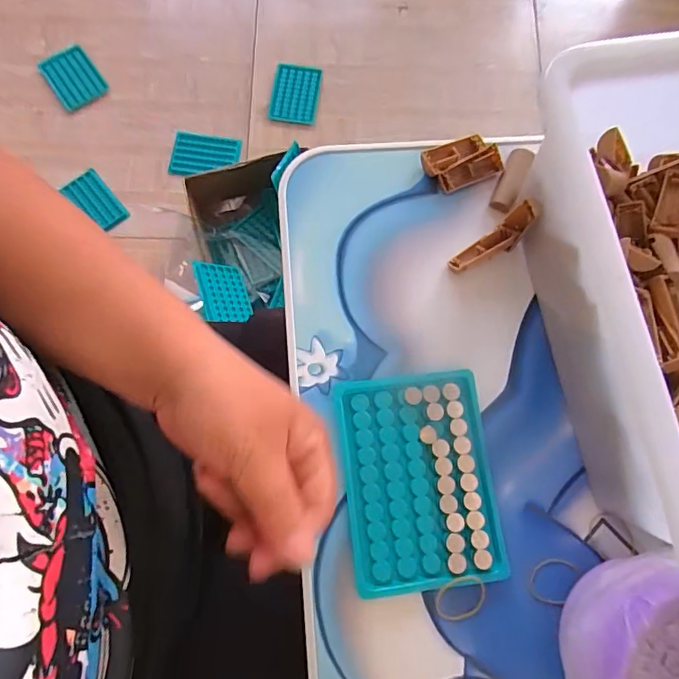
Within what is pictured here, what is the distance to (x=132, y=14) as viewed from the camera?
1010mm

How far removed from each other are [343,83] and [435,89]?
0.663ft

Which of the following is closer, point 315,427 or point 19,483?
point 19,483

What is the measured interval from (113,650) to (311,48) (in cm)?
123.1

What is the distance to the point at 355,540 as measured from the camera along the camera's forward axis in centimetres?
30.4

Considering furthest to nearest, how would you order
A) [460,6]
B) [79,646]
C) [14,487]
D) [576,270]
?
[460,6]
[576,270]
[79,646]
[14,487]

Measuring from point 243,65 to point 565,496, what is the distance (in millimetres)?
1058

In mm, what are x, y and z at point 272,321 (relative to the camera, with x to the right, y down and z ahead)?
(-60, -16, 432)

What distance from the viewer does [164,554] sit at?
12.60 inches

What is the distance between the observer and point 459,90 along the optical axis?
3.437 ft

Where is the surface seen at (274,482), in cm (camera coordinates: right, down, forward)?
(-3.0, 6.6, 22.4)

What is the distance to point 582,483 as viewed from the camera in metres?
0.323

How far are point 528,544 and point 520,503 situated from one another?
2.5 centimetres

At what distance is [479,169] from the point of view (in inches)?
14.47

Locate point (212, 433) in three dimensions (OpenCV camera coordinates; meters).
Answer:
(-0.060, 0.045, 0.229)

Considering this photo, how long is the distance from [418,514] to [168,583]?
0.171 metres

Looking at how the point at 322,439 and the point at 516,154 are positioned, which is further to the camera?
the point at 516,154

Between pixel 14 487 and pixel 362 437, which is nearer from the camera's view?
pixel 14 487

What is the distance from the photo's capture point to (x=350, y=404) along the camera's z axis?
1.053 ft

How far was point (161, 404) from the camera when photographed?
24.8 cm

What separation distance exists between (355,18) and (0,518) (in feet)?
3.985

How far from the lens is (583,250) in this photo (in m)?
0.280

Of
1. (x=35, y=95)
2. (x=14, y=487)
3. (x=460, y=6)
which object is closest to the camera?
(x=14, y=487)
